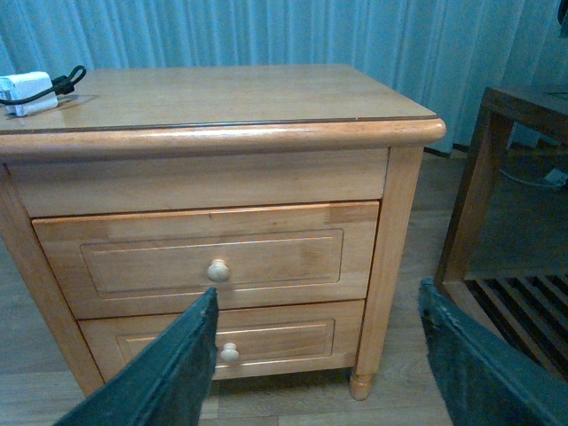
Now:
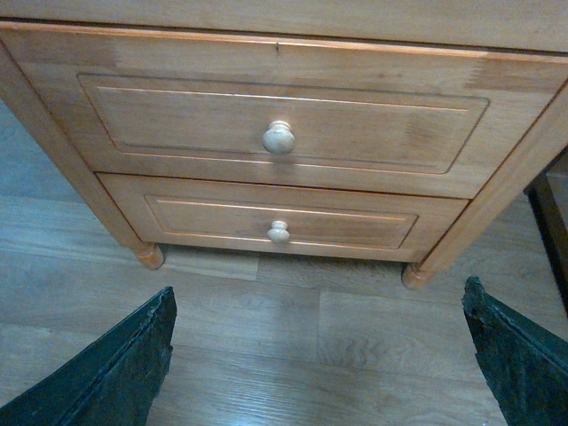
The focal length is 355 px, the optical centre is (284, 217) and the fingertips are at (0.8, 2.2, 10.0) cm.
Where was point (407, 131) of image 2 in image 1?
[302, 255]
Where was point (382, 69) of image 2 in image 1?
[274, 220]
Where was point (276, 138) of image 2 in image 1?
[215, 269]
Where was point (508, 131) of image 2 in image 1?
[363, 246]
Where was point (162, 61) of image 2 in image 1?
[139, 231]
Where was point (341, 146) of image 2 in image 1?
[262, 272]
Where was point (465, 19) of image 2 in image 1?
[309, 189]
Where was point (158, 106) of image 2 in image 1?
[134, 260]
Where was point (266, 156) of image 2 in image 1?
[211, 286]
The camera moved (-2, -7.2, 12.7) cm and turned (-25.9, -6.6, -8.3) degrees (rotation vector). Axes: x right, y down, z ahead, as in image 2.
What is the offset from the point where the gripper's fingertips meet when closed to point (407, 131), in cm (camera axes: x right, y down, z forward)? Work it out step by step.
In image 1: (302, 255)
Lens distortion: small
Corrected for the turn = (302, 255) rotated by (25.9, 6.6, 8.3) degrees = (352, 95)
Disparity in x = 352 - 407 = -55 px
Pixels from centre = 352 - 284 = 68 px
Depth = (focal length * move right - pixels from centre * move ahead) / disparity = (355 * (-2) - 68 * 12.7) / (-55) = (-710 - 863.6) / (-55) = -1573.6 / (-55) = 28.6 cm
Right of the camera = (x - centre x) * depth / focal length = (407 - 284) * 28.6 / 355 = 9.9 cm
Down from the camera = (y - centre y) * depth / focal length = (131 - 217) * 28.6 / 355 = -6.9 cm
Offset = (right, down, depth) - fingertips = (9.9, -6.9, 28.6) - (0.8, 2.2, 10.0) = (9.1, -9.1, 18.6) cm
If I closed now, would that point be between the fingertips? no
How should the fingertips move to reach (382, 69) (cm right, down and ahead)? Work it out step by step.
In image 1: (274, 220)
Lens distortion: small
Corrected for the turn = (274, 220) rotated by (25.9, 6.6, 8.3) degrees = (329, 50)
Disparity in x = 329 - 382 = -53 px
Pixels from centre = 329 - 284 = 45 px
Depth = (focal length * move right - pixels from centre * move ahead) / disparity = (355 * (-2) - 45 * 12.7) / (-53) = (-710 - 571.5) / (-53) = -1281.5 / (-53) = 24.2 cm
Right of the camera ~ 6.8 cm
Down from the camera ~ -10.2 cm
Offset = (right, down, depth) - fingertips = (6.8, -10.2, 24.2) - (0.8, 2.2, 10.0) = (6.0, -12.4, 14.2) cm
If I closed now, would that point be between the fingertips? no
